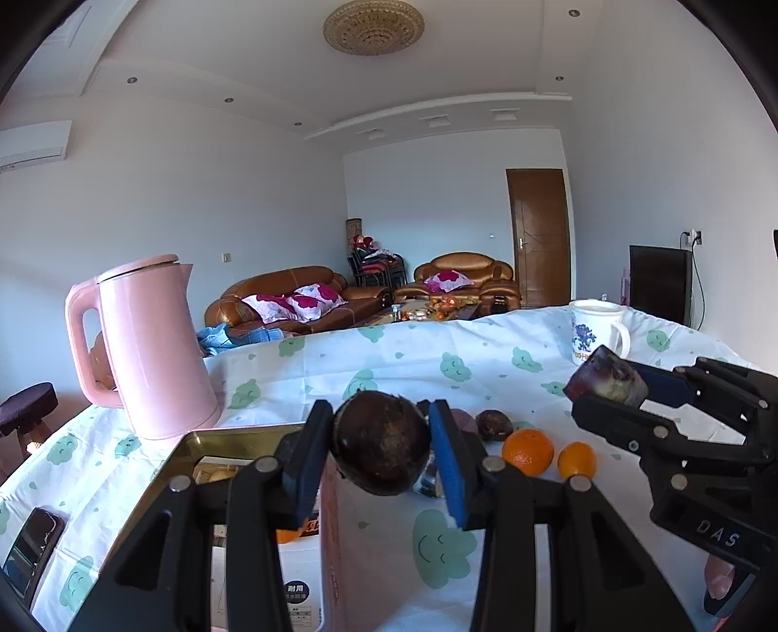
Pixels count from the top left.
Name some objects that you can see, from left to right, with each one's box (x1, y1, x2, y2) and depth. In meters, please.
- pink electric kettle: [66, 254, 221, 440]; 0.286 m
- brown leather sofa: [204, 266, 391, 334]; 3.350 m
- pink and white pillow: [243, 295, 300, 325]; 2.417 m
- pink and white pillow: [285, 293, 333, 323]; 2.733 m
- pink and white pillow: [295, 282, 346, 308]; 3.161 m
- brown leather sofa: [394, 252, 521, 315]; 3.618 m
- pink and white pillow: [424, 270, 475, 293]; 3.537 m
- orange fruit: [501, 428, 554, 476]; 0.206 m
- brown wooden door: [507, 169, 571, 308]; 3.585 m
- orange fruit: [557, 442, 597, 480]; 0.183 m
- white mug: [569, 299, 631, 365]; 0.357 m

